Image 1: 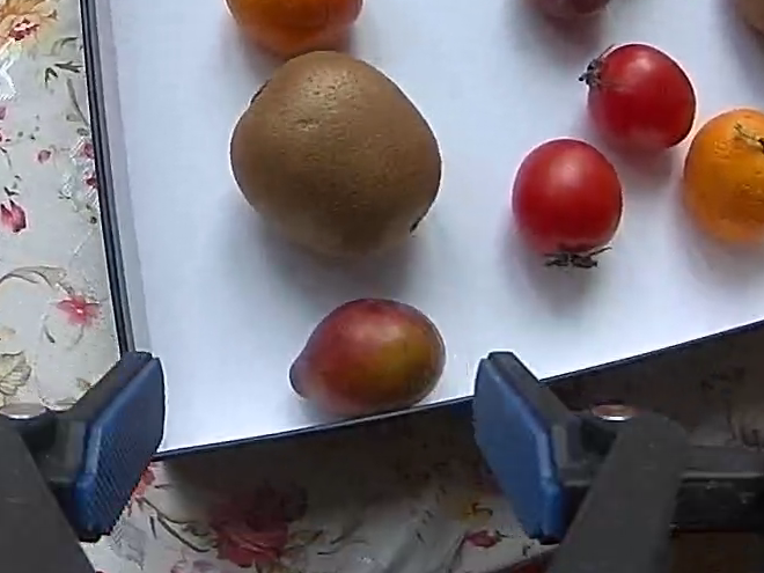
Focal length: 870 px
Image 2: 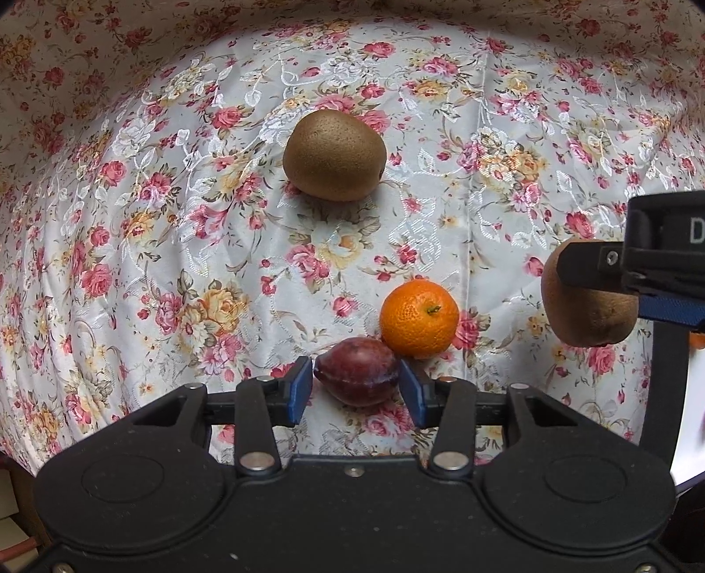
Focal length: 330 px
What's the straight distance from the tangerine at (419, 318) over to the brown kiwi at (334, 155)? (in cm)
~9.5 centimeters
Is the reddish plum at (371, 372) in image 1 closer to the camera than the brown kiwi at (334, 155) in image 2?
No
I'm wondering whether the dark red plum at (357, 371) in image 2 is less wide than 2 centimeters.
No
